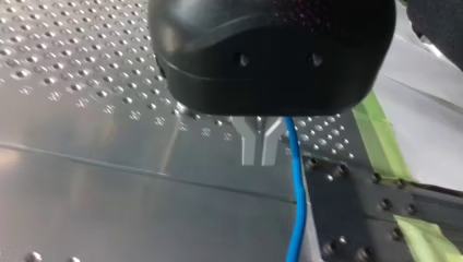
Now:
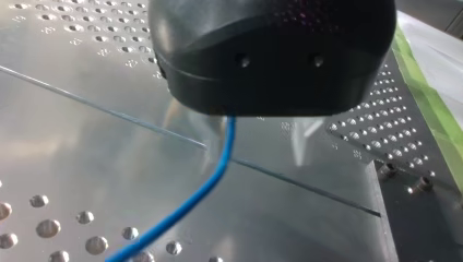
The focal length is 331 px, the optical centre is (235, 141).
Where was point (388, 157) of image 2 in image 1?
[314, 148]
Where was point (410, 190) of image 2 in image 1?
[330, 177]
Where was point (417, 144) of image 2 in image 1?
[340, 129]
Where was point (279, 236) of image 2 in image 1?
[225, 240]
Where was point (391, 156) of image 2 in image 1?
[317, 147]
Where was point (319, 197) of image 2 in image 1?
[257, 198]
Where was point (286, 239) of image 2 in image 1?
[231, 241]
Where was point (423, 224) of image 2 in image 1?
[338, 205]
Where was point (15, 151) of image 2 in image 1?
out of view
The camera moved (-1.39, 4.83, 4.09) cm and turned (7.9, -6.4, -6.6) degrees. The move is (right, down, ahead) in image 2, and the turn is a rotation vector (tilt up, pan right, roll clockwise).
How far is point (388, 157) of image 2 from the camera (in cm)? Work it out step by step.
In image 1: (314, 148)
Lens distortion: small
Without the rotation = (314, 148) rotated by (-7.9, 6.4, 6.6) degrees = (352, 207)
Disparity in y = 207 - 157 = 50 px
Pixels from centre = 207 - 141 = 66 px
Depth = (focal length * move down - pixels from centre * move ahead) / disparity = (331 * 4.83 - 66 * 4.09) / 50 = (1598.73 - 269.94) / 50 = 1328.79 / 50 = 26.6 cm
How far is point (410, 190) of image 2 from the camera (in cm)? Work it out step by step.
In image 1: (330, 177)
Lens distortion: small
Without the rotation = (330, 177) rotated by (-7.9, 6.4, 6.6) degrees = (367, 240)
Disparity in y = 240 - 190 = 50 px
Pixels from centre = 240 - 141 = 99 px
Depth = (focal length * move down - pixels from centre * move ahead) / disparity = (331 * 4.83 - 99 * 4.09) / 50 = (1598.73 - 404.91) / 50 = 1193.82 / 50 = 23.9 cm
